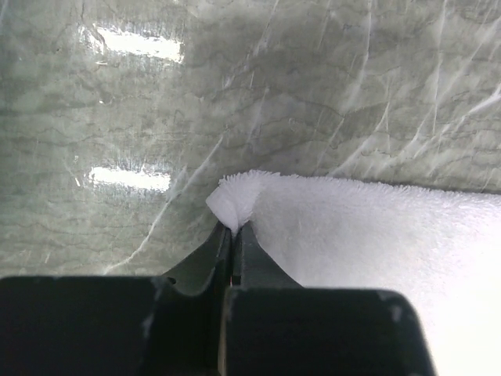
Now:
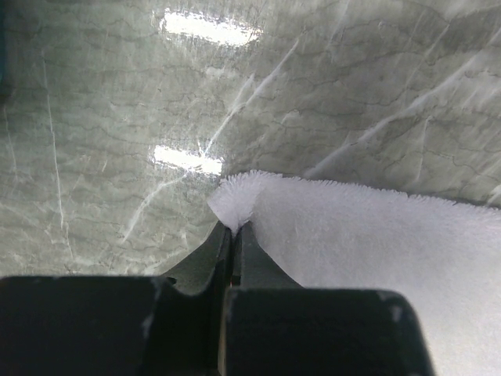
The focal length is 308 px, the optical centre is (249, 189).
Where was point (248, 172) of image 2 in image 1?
moved
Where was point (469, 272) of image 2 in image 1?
hidden
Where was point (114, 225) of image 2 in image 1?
hidden
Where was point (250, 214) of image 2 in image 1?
moved
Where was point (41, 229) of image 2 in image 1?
out of view
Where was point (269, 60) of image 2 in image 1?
[198, 154]
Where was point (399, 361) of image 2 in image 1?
on the gripper
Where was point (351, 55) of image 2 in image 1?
[269, 145]
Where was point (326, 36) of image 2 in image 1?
[246, 132]
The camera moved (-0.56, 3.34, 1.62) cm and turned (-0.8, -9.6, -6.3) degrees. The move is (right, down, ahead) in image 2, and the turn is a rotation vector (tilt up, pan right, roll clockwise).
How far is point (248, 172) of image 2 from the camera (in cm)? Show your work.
In image 1: it moved, so can't triangulate
Depth by eye ≈ 14.4 cm
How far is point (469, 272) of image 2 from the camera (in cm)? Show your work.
In image 1: hidden, so can't triangulate
Depth by eye ≈ 14.8 cm
